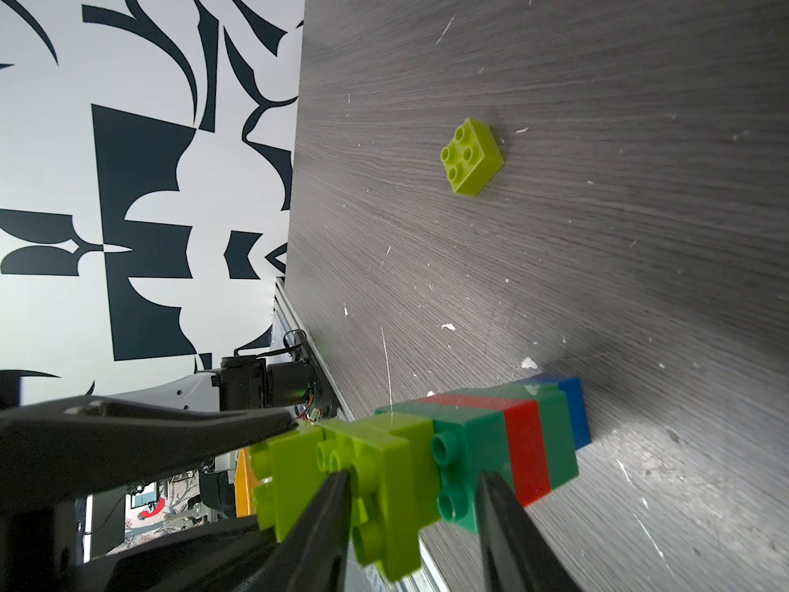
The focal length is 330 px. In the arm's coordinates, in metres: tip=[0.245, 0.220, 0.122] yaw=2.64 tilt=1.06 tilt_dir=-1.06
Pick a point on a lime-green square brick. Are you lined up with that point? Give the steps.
Lime-green square brick: at (472, 159)
Where the gripper would land if it went straight down: (422, 487)
Error right in the image: about -0.076 m (measured in the arm's xy plane; from this camera angle, the point appears right of the landing spot)
Error up in the image: about 0.135 m
Image right, in the arm's axes = (cos(yaw), sin(yaw)) = (cos(2.64), sin(2.64)) = (-0.877, 0.481)
Image up, in the arm's axes = (-sin(yaw), cos(yaw)) = (-0.481, -0.877)
Move = error right * image right + error up * image up = -0.076 * (-0.877, 0.481) + 0.135 * (-0.481, -0.877) = (0.002, -0.155) m
Target = tip + move = (0.245, 0.220) + (0.002, -0.155) = (0.247, 0.065) m
Length of the move = sqrt(0.002^2 + (-0.155)^2) = 0.155 m
Lined up (within 0.02 m)? 0.155 >= 0.02, so no
